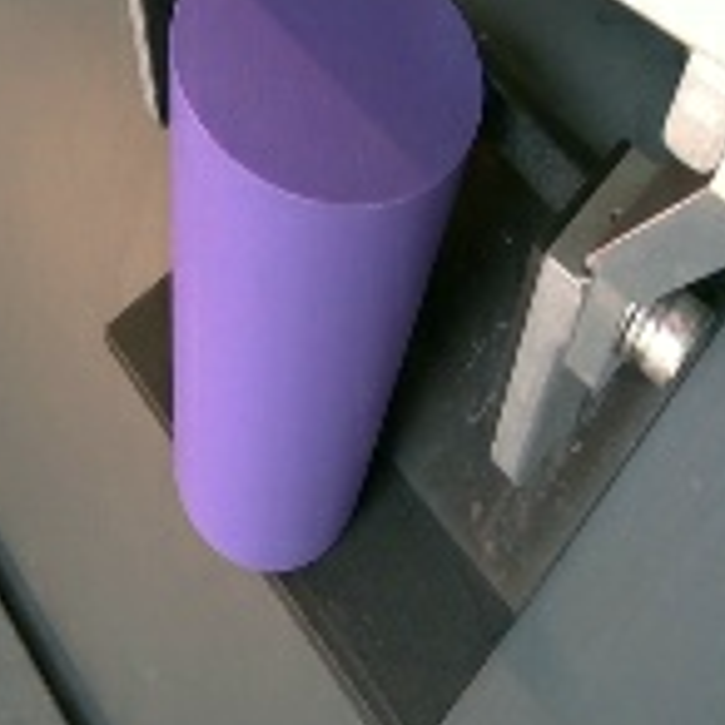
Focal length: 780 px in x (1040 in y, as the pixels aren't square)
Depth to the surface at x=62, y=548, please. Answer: Roughly 28.5 centimeters
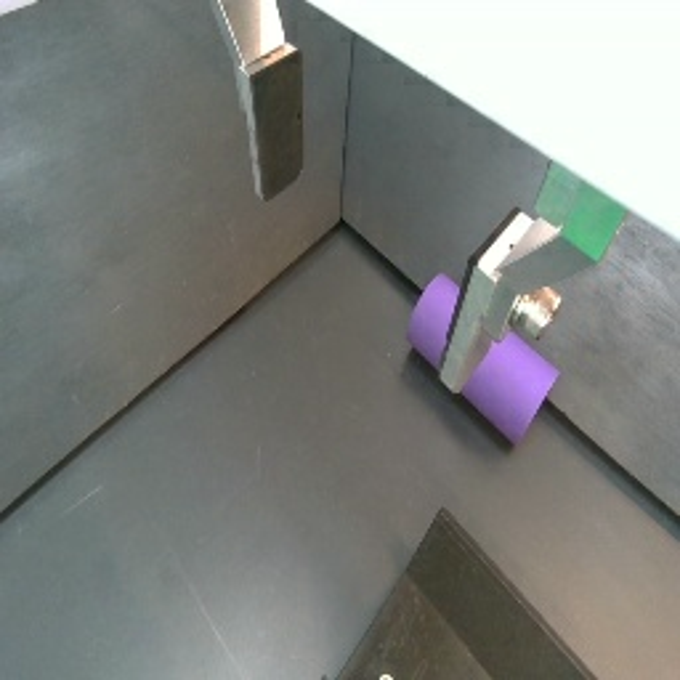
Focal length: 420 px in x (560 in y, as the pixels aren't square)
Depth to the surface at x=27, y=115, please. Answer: Roughly 27.5 centimeters
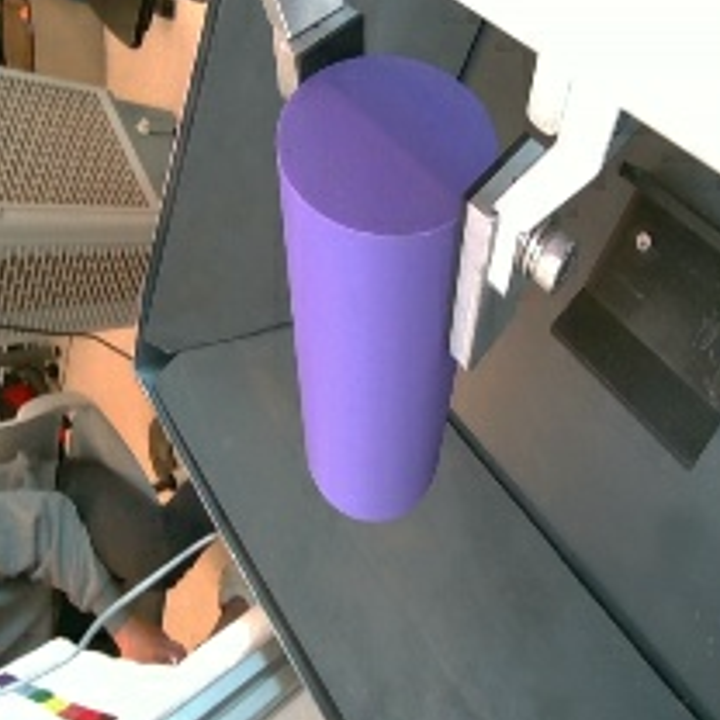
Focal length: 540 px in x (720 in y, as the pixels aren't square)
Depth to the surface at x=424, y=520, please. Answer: Roughly 47.8 centimeters
